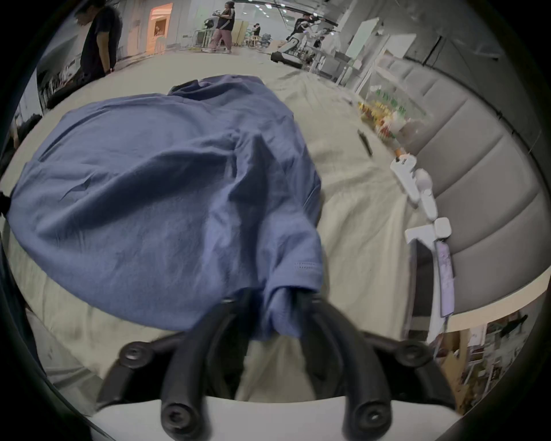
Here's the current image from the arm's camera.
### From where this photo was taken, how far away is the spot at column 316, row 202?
15.8 cm

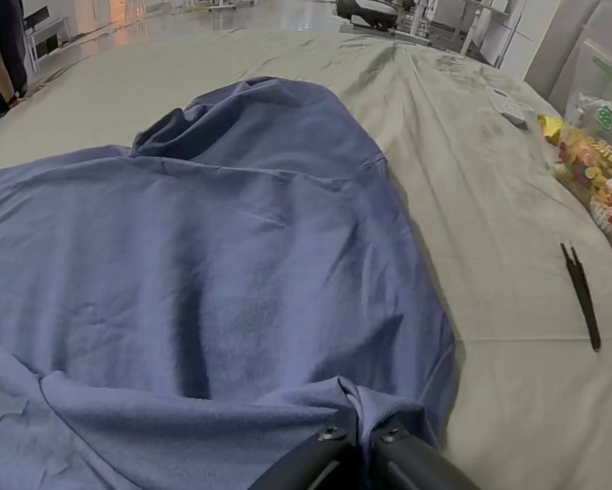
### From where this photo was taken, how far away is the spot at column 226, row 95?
28.4 cm

